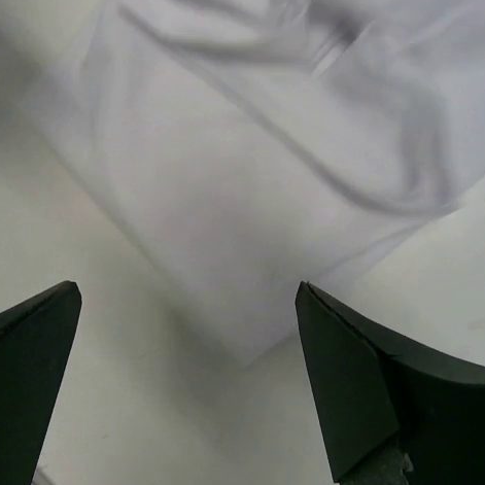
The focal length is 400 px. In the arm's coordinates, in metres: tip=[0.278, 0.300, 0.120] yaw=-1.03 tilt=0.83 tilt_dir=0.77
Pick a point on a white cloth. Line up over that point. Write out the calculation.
White cloth: pixel (267, 138)
Going straight down, the gripper lands at: (234, 260)
Offset right in the picture ~ 0.019 m
Offset up in the picture ~ 0.073 m
Picture right, in the arm's axes = (cos(yaw), sin(yaw)) = (cos(-1.03), sin(-1.03)) = (0.515, -0.857)
Picture up, in the arm's axes = (-sin(yaw), cos(yaw)) = (0.857, 0.515)
Move = offset right * picture right + offset up * picture up = 0.019 * (0.515, -0.857) + 0.073 * (0.857, 0.515) = (0.072, 0.021) m
New position = tip + move = (0.278, 0.300) + (0.072, 0.021) = (0.350, 0.321) m
Length of the move = sqrt(0.072**2 + 0.021**2) = 0.075 m
Lined up before moving (within 0.02 m)? 0.075 >= 0.02, so no
